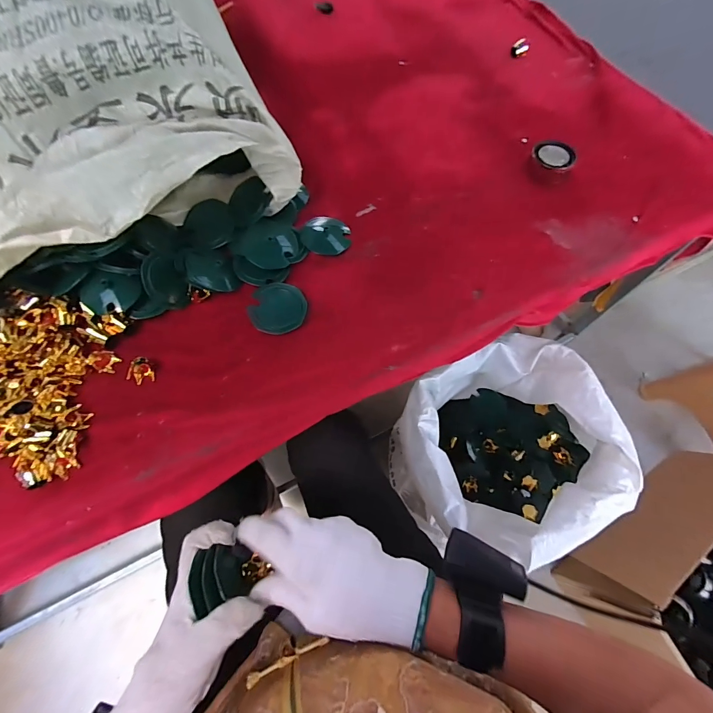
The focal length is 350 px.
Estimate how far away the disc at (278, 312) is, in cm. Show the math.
Opposite edges: (247, 309), (308, 309)
True span ≈ 8.2 cm
Apparent span = 308 - 247 = 61 px
Depth = focal length × true span / apparent span = 350 × 8.2 / 61 = 47.0 cm
